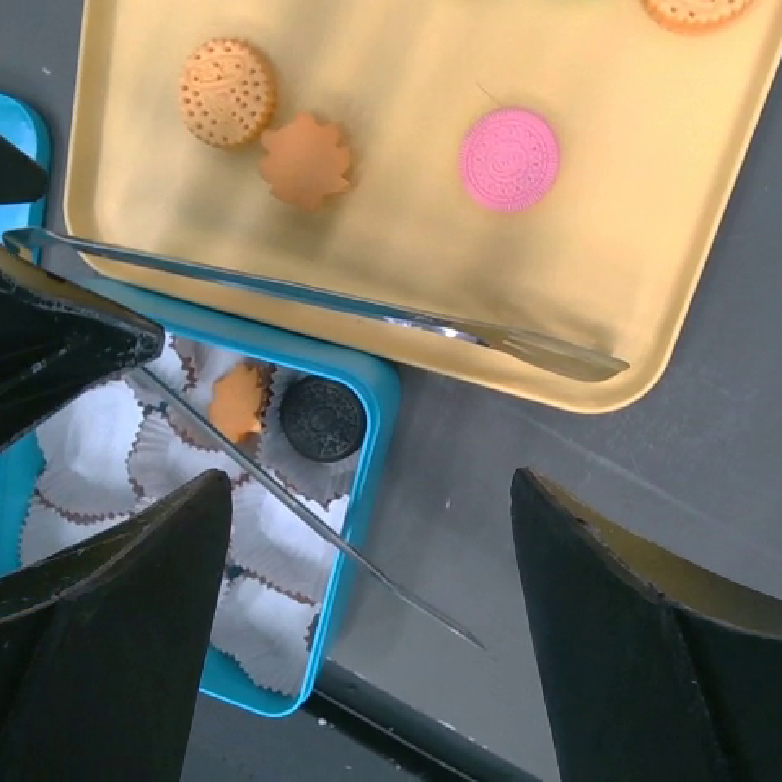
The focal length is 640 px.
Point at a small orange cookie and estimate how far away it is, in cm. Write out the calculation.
Pixel: (305, 166)
Opposite edges: (267, 182), (342, 142)
Span in pixels = √((342 − 267)² + (182 − 142)²) = 85 px
Real span ≈ 4.0 cm
Depth = focal length × real span / span in pixels = 640 × 4.0 / 85 = 30.1 cm
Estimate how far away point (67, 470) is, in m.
0.351
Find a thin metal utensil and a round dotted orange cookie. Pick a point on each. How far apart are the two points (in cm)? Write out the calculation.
Thin metal utensil: pixel (569, 359), depth ≈ 29.2 cm
Round dotted orange cookie: pixel (228, 93), depth ≈ 29.8 cm
Gap across the image ≈ 20.1 cm
Depth gap = 29.8 − 29.2 = 0.6 cm
Total distance = √(gap across the image² + depth gap²) = √(20.1² + 0.6²) = 20.1 cm
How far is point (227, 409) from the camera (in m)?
0.322
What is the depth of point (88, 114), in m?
0.320
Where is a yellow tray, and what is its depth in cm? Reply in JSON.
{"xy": [652, 109], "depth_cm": 27.2}
